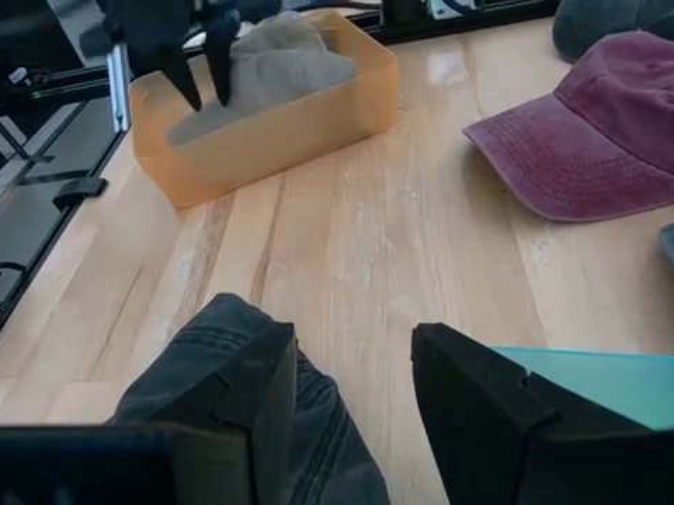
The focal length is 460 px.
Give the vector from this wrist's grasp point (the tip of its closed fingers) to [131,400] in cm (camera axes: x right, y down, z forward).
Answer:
(-11.3, 5.9, 12.4)

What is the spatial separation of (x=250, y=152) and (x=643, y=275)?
311mm

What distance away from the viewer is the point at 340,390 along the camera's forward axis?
27.6 centimetres

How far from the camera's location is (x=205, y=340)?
25.4cm

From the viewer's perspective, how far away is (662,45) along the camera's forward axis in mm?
364

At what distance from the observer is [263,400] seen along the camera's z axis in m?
0.065

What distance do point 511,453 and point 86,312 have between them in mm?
374

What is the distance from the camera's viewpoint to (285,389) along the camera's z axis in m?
0.083

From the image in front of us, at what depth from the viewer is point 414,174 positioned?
40.0 cm

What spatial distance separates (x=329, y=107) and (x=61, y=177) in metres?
2.221

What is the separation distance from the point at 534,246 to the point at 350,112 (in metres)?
0.200

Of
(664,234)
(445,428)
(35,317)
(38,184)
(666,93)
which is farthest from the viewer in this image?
(38,184)

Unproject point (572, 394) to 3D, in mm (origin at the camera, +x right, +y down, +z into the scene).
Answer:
(35, 21, 70)

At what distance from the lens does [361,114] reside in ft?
1.392

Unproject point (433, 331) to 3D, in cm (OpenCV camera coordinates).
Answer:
(2.0, 1.7, 9.7)

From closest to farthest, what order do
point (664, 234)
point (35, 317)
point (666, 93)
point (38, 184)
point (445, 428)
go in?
point (445, 428)
point (664, 234)
point (666, 93)
point (35, 317)
point (38, 184)

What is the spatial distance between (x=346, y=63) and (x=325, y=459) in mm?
339

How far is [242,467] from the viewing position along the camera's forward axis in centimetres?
5.4

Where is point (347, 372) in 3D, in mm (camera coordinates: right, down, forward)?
(6, 75, 283)

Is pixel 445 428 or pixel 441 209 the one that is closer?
pixel 445 428

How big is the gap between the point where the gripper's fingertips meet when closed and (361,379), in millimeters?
180

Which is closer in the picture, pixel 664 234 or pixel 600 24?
pixel 664 234

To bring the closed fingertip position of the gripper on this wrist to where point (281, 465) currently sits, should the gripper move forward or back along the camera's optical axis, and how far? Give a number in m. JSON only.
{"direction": "back", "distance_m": 0.027}

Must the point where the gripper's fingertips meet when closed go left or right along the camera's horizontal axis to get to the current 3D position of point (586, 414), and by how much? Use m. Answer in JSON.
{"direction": "right", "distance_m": 0.030}

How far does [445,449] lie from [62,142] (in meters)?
2.868

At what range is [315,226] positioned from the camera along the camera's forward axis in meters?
0.379

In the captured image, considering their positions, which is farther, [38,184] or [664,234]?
[38,184]
